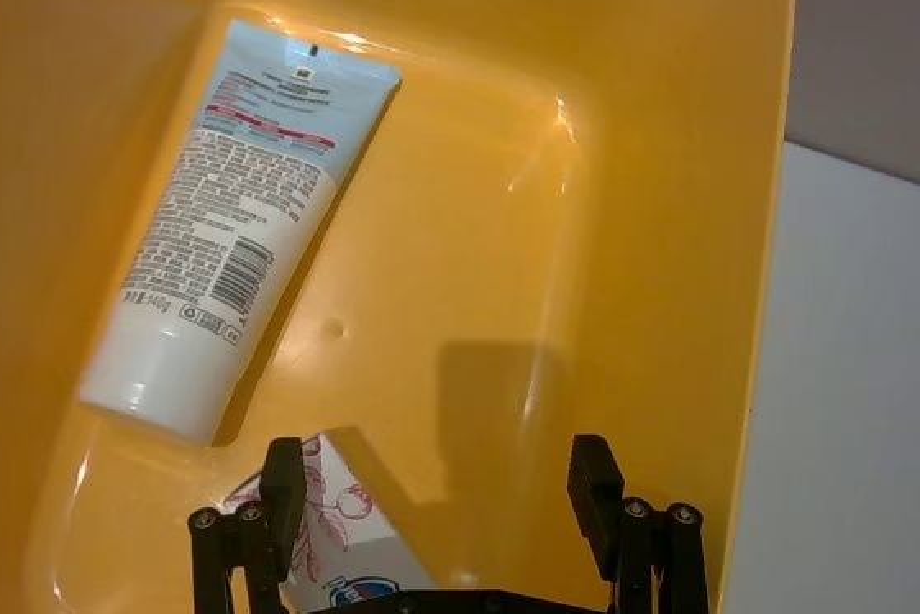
[INFO] depth reading for the tube: 259mm
[INFO] object width the tube: 54mm
